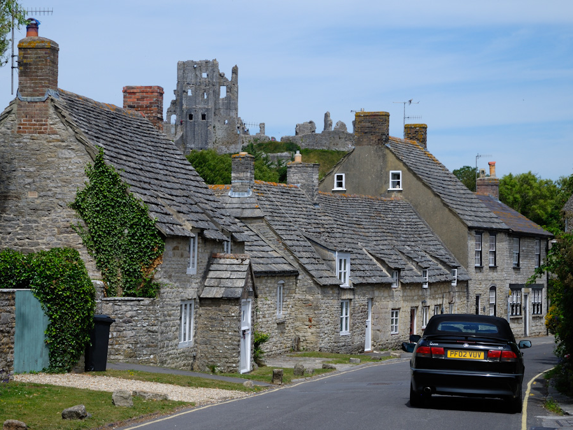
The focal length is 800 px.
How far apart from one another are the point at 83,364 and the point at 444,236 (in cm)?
2943

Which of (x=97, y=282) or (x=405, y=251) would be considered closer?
(x=97, y=282)

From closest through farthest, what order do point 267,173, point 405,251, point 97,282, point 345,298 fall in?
point 97,282
point 345,298
point 405,251
point 267,173

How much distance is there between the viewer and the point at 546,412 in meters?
15.2

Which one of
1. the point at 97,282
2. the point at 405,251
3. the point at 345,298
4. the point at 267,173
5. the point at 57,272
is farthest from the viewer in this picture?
the point at 267,173

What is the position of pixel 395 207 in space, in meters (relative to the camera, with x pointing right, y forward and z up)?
(6.11, 44.84, 0.39)

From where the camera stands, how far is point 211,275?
24.8 meters

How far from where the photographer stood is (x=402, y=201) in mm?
46022

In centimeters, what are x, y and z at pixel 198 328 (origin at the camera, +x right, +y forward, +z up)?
(-266, 2420, -342)

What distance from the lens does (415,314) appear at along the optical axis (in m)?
39.3

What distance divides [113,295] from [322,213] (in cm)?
1680

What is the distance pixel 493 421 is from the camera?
13.8m

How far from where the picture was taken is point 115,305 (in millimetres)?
21302

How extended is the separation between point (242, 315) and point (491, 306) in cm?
2561

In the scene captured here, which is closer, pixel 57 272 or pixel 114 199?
pixel 57 272

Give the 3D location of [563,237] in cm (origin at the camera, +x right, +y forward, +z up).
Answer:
(589, 1701, -49)

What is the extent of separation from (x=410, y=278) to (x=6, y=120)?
832 inches

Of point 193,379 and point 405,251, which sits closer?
point 193,379

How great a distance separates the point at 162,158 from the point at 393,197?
22.4m

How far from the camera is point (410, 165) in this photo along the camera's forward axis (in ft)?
151

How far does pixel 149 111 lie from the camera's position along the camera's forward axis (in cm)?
2953

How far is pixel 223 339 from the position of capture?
24.0 metres

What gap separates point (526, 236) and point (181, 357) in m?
32.4
